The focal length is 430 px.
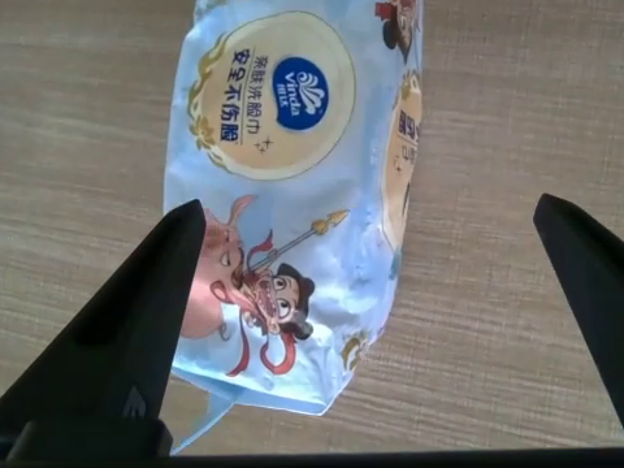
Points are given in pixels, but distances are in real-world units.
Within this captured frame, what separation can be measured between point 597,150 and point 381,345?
6.16 inches

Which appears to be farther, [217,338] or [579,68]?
[579,68]

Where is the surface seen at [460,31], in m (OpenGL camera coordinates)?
(0.085, 0.115, -0.237)

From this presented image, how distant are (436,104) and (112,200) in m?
0.210

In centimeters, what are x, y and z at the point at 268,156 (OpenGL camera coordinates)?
(-1.5, 2.6, -14.4)

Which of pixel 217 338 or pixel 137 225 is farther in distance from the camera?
pixel 137 225

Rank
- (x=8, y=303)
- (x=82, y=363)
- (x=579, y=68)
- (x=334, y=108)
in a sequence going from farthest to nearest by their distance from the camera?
(x=8, y=303) > (x=579, y=68) > (x=334, y=108) > (x=82, y=363)

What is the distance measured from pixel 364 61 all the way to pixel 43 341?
0.272m

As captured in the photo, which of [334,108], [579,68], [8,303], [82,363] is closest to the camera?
[82,363]

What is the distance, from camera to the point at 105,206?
0.923 feet

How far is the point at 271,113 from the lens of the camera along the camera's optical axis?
14.5cm

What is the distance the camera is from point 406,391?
9.11 inches

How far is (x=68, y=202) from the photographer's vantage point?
0.944 feet

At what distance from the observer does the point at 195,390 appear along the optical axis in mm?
259

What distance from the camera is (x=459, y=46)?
237 millimetres

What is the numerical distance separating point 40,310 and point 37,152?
10.6 centimetres

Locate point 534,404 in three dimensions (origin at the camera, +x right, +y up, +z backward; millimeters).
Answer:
(117, -90, -216)

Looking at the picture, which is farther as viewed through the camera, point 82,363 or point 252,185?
point 252,185

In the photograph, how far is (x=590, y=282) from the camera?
9.5cm

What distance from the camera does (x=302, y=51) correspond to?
0.478 ft

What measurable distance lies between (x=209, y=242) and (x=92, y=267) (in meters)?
0.173

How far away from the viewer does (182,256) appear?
0.110m
